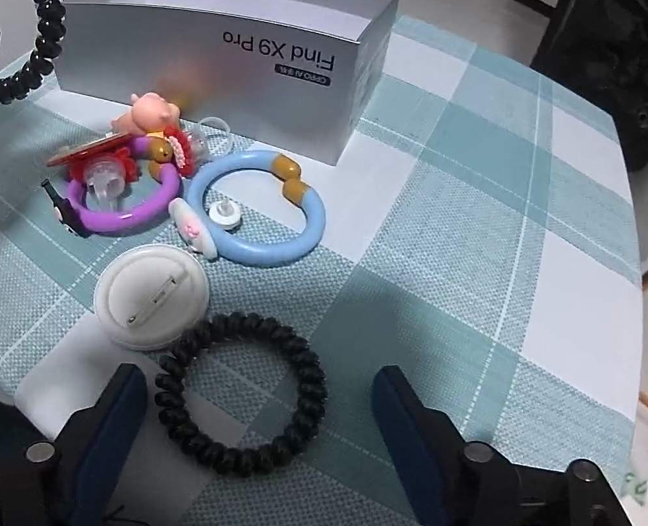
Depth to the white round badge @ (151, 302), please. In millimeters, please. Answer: about 128 millimeters
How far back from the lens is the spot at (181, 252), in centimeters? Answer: about 14.0 centimeters
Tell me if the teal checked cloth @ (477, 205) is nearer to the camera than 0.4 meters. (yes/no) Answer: yes
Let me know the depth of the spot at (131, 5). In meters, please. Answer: about 0.136 meters
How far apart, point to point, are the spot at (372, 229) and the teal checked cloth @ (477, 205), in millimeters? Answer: about 59 millimeters
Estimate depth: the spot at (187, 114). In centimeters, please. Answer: about 18.3 centimeters
